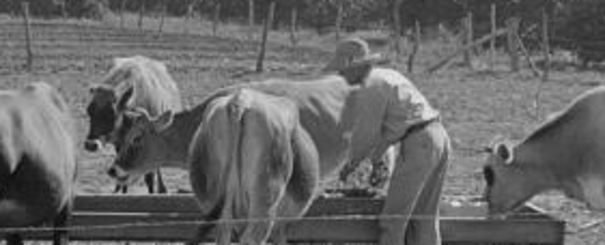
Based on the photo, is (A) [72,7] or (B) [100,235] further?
(A) [72,7]

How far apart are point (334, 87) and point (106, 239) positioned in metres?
2.16

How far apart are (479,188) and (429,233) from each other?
20.7ft

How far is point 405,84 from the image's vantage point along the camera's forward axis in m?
10.2

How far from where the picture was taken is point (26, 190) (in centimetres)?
947

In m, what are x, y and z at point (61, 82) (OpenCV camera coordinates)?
(-5.54, -0.92, 30.38)

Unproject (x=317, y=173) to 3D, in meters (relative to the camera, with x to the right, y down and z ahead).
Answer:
(0.11, 0.37, 9.67)

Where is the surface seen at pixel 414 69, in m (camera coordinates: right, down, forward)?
(3.28, -1.55, 39.60)

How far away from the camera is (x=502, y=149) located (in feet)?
36.6

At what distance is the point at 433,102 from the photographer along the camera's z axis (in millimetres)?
26379

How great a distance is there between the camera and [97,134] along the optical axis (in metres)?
12.9

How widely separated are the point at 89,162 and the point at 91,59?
22.2 meters

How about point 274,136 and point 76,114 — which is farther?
point 76,114

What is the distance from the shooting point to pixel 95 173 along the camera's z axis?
1715 cm

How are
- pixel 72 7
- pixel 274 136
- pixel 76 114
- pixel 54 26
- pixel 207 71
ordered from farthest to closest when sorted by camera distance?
pixel 72 7 → pixel 54 26 → pixel 207 71 → pixel 76 114 → pixel 274 136

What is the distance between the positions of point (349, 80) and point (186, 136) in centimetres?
145

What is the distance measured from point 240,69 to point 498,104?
11.8 metres

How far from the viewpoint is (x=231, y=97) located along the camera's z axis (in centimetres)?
911

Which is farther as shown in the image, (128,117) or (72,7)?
(72,7)

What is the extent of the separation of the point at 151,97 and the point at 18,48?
30.6 meters

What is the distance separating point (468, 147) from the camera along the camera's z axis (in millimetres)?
20230

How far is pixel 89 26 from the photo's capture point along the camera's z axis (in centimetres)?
6093

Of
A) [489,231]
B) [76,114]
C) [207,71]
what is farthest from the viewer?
[207,71]
